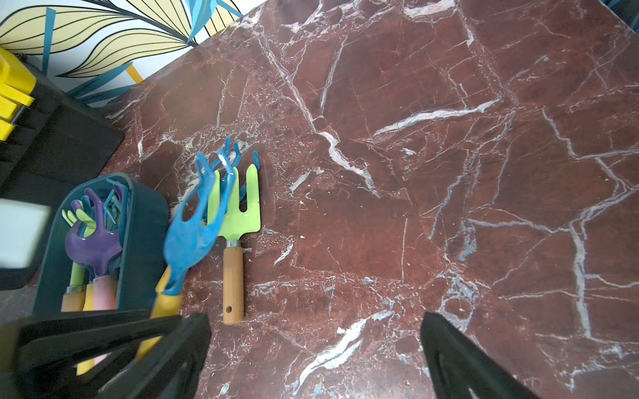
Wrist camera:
Operator: State whether the green hand fork located at (241, 213) lies to the right or left of the purple rake located at (93, 238) as seen in the image.
Robot: right
Operator: In image terms, is the needed movement of the storage box located at (149, 221) to the left or to the right to align it with the gripper?
Robot: right
